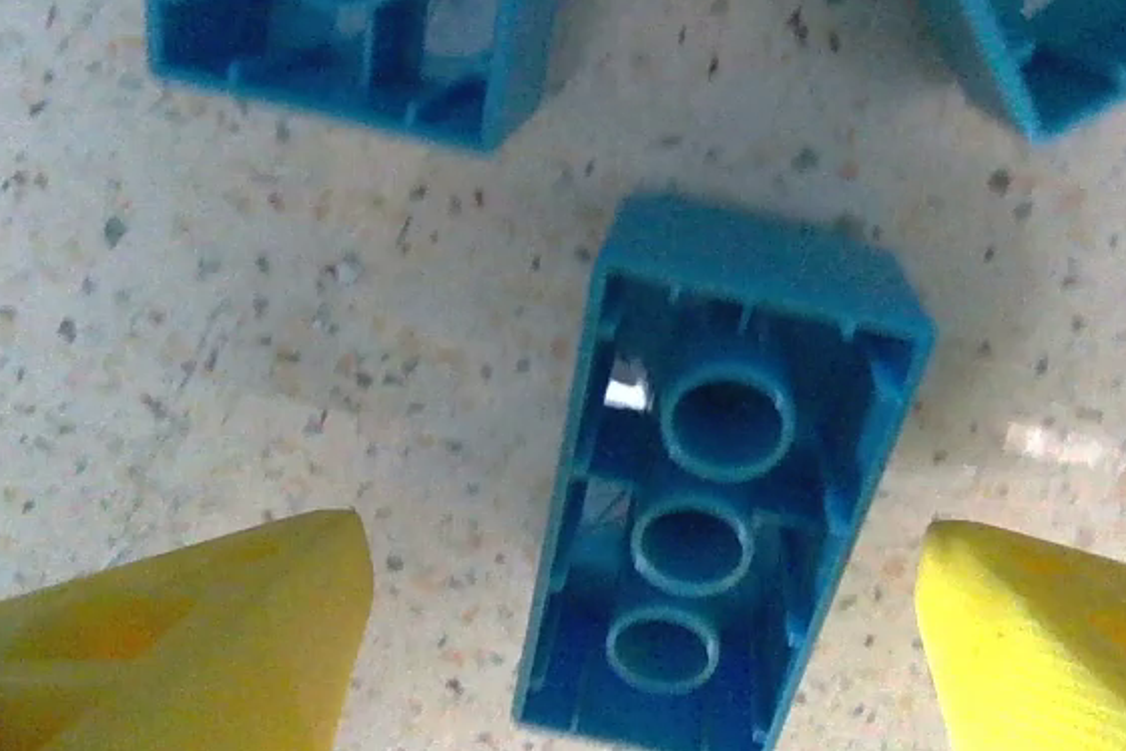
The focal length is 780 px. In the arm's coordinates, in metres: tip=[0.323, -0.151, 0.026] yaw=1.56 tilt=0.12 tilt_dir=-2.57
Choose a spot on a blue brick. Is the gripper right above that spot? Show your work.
Blue brick: at (719, 565)
Going straight down, the gripper lands at: (640, 559)
Offset right in the picture ≈ 0.009 m
Offset up in the picture ≈ 0.005 m
Picture right, in the arm's axes = (cos(yaw), sin(yaw)) = (cos(1.56), sin(1.56)) = (0.011, 1.000)
Picture up, in the arm's axes = (-sin(yaw), cos(yaw)) = (-1.000, 0.011)
Move = offset right * picture right + offset up * picture up = 0.009 * (0.011, 1.000) + 0.005 * (-1.000, 0.011) = (-0.005, 0.009) m
Goal = tip + move = (0.323, -0.151) + (-0.005, 0.009) = (0.318, -0.142) m
Length of the move = sqrt((-0.005)^2 + 0.009^2) = 0.010 m
Lined up (within 0.02 m)? 0.010 < 0.02, so yes
